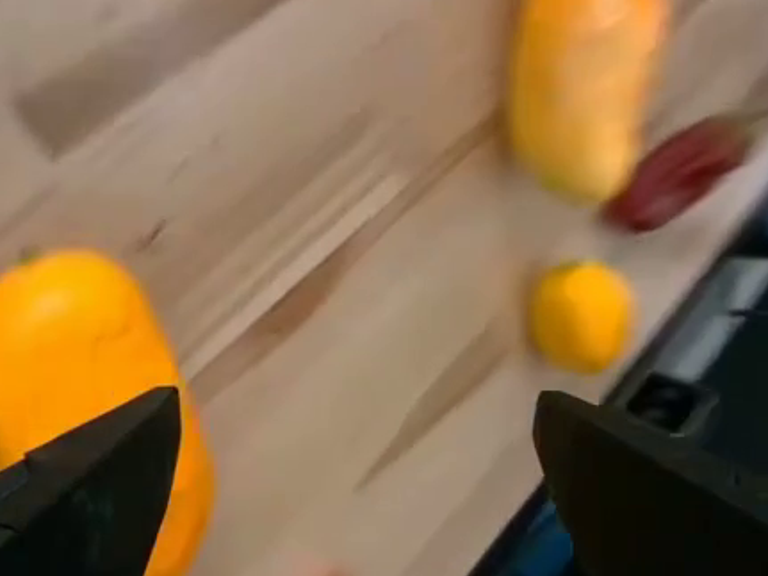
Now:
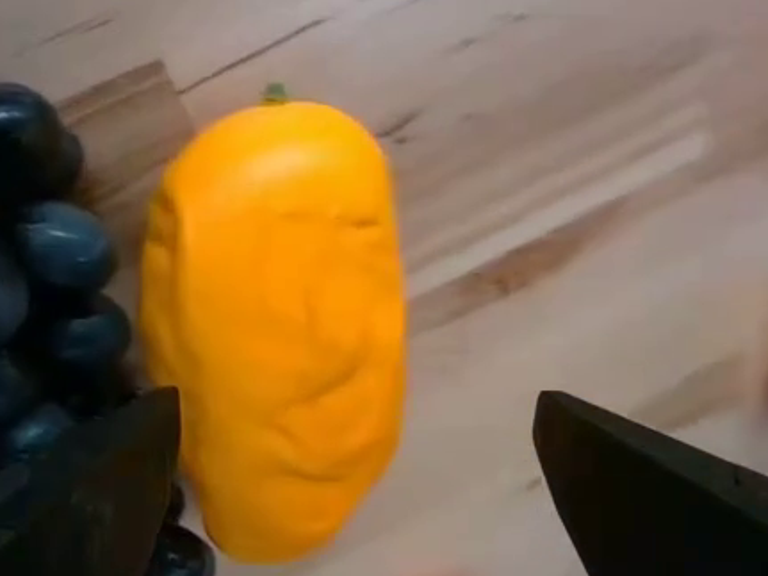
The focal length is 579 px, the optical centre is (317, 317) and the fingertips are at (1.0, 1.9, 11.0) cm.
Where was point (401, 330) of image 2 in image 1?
[189, 400]
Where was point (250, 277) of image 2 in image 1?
[42, 396]
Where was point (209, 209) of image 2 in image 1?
out of view
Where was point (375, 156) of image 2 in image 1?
[118, 279]
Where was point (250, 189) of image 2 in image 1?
[24, 336]
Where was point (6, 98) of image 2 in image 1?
out of view
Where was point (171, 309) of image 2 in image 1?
out of view
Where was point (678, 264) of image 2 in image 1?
[416, 271]
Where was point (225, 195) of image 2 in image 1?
[6, 342]
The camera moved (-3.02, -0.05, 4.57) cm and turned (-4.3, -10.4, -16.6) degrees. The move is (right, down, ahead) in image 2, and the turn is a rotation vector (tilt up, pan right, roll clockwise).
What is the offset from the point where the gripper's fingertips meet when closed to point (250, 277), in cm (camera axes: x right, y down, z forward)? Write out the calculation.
In image 1: (42, 396)
Lens distortion: small
Corrected for the turn = (42, 396) rotated by (4.3, 10.4, 16.6) degrees = (157, 287)
Parallax in x = 157 - 250 = -93 px
Pixels from centre = 157 - 317 = -160 px
Depth = (focal length × move right - pixels from centre × move ahead) / parallax = (579 × (-3.02) - (-160) × 4.57) / (-93) = (-1748.58 - (-731.2)) / (-93) = -1017.38 / (-93) = 10.9 cm
Right of the camera = (x - centre x) × depth / focal length = (250 - 317) × 10.9 / 579 = -1.3 cm
Down from the camera = (y - centre y) × depth / focal length = (277 - 317) × 10.9 / 579 = -0.8 cm
Offset = (right, down, depth) - fingertips = (-1.3, -0.8, 10.9) - (1.0, 1.9, 11.0) = (-2.3, -2.7, -0.1) cm
Would closing now pinch that exact spot? no
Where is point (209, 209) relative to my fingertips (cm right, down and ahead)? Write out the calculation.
In image 1: out of view, so can't triangulate
Depth ≈ 10.3 cm
Right of the camera = (x - centre x) × depth / focal length = (209 - 317) × 10.3 / 579 = -1.9 cm
Down from the camera = (y - centre y) × depth / focal length = (209 - 317) × 10.3 / 579 = -1.9 cm
Offset = (right, down, depth) - fingertips = (-1.9, -1.9, 10.3) - (1.0, 1.9, 11.0) = (-2.9, -3.8, -0.7) cm
Would closing now pinch that exact spot? no
